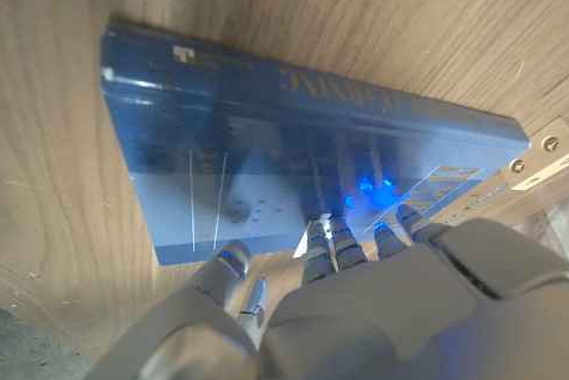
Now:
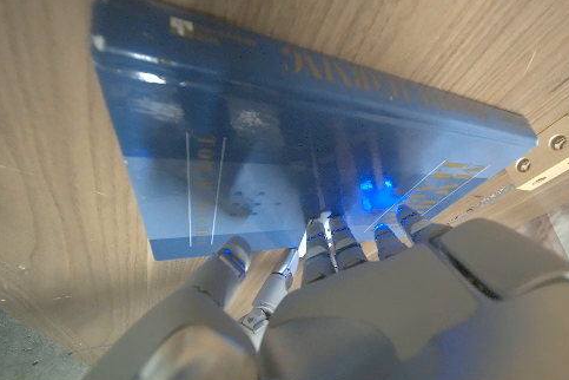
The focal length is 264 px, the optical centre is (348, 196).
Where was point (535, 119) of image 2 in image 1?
[527, 122]
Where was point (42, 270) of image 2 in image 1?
[52, 277]
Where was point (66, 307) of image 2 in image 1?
[75, 310]
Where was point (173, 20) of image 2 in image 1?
[176, 49]
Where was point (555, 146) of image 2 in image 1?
[548, 148]
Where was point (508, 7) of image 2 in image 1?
[495, 22]
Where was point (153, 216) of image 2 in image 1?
[159, 227]
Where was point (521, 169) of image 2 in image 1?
[515, 169]
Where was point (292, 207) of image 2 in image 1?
[292, 213]
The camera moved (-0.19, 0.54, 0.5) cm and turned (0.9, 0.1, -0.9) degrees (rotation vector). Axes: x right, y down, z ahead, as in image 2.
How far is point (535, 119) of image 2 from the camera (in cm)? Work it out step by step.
Match in image 1: (527, 122)
Lens distortion: small, but non-square pixels can throw off triangulation
Estimated depth: about 16.6 cm
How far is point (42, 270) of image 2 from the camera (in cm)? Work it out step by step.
Match in image 1: (52, 277)
Lens distortion: small, but non-square pixels can throw off triangulation
Estimated depth: about 16.9 cm
